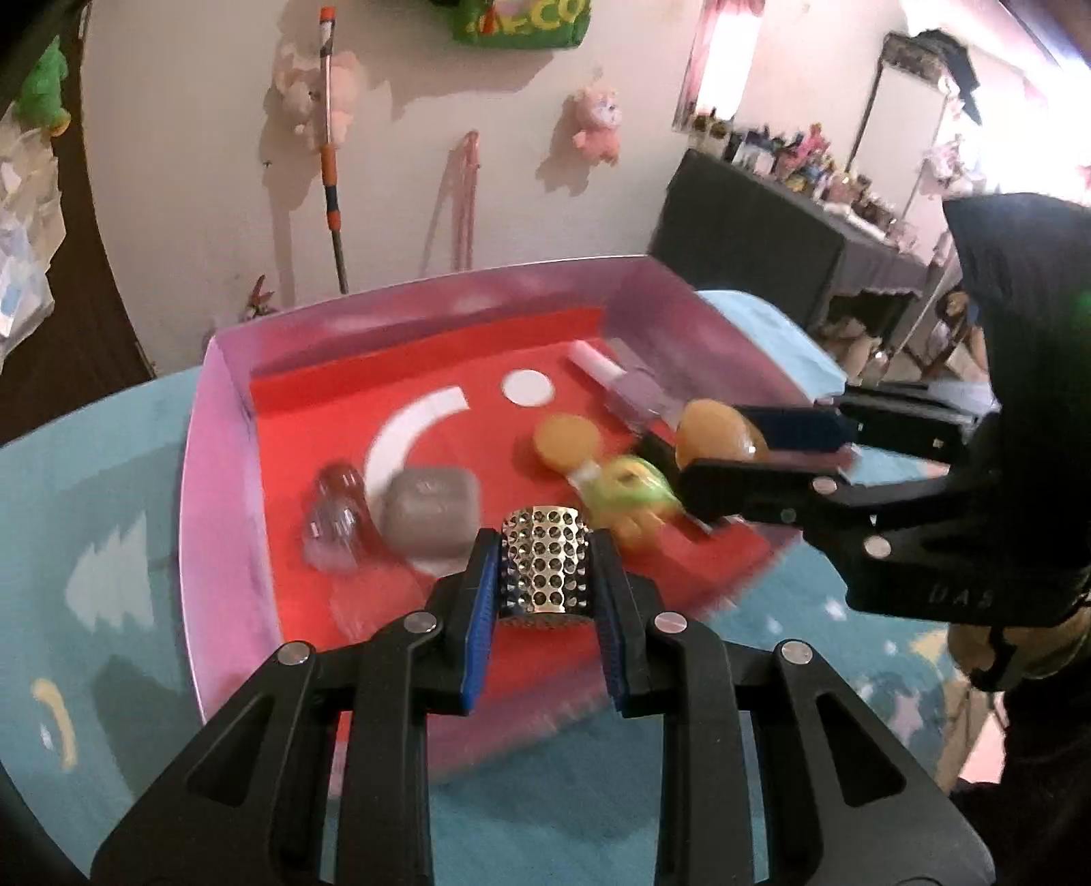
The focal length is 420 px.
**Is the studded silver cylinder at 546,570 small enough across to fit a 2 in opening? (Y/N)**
Y

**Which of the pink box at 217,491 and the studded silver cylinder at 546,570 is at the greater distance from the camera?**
The pink box

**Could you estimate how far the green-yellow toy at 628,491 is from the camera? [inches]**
7.6 in

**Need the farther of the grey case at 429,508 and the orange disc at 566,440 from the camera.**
The orange disc

